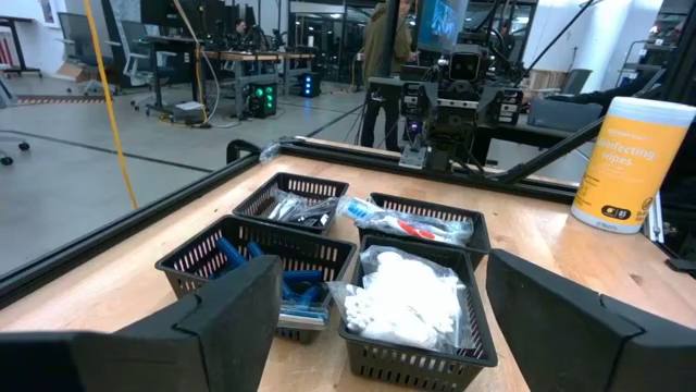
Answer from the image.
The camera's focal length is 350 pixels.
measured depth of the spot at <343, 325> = 25.8 cm
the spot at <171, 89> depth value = 505.0 cm
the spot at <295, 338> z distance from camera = 31.0 cm
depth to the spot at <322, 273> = 37.6 cm
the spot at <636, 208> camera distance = 57.0 cm
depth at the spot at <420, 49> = 122.2 cm
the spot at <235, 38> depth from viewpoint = 455.0 cm
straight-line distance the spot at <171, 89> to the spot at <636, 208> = 565.6 cm
